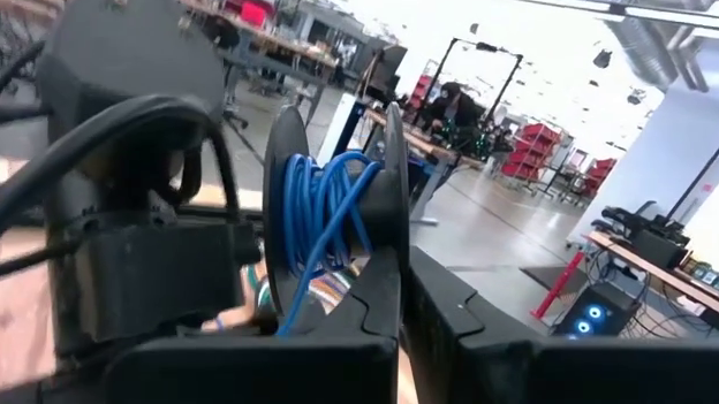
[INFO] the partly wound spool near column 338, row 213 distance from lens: 0.4 feet
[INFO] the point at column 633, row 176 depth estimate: 14.7 feet
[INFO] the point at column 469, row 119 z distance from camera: 11.1 feet
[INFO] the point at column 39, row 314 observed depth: 1.2 feet
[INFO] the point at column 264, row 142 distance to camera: 12.3 feet
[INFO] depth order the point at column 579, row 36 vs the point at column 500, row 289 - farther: the point at column 579, row 36
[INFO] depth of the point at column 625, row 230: 8.8 feet
